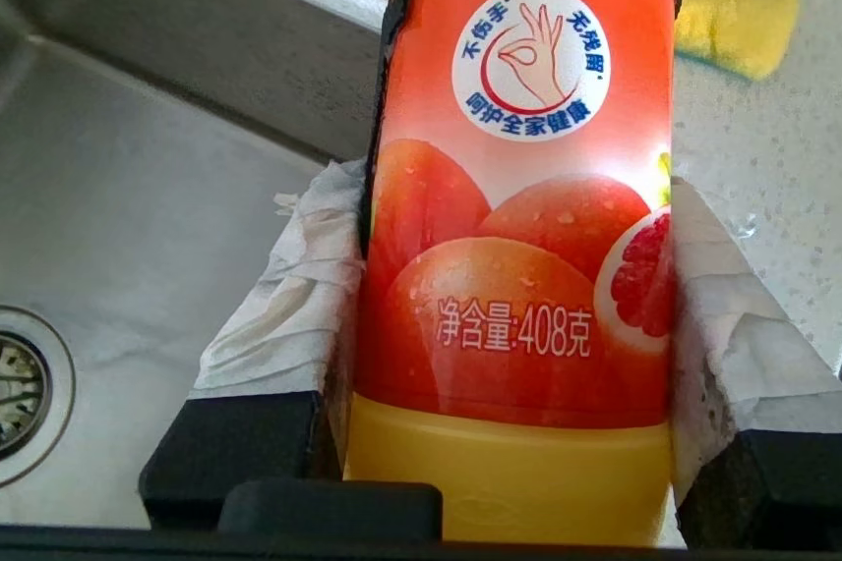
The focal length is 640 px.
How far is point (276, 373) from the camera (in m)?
0.09
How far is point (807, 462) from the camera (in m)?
0.08
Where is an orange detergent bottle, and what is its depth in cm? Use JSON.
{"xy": [510, 410], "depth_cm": 9.4}
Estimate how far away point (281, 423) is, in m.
0.08
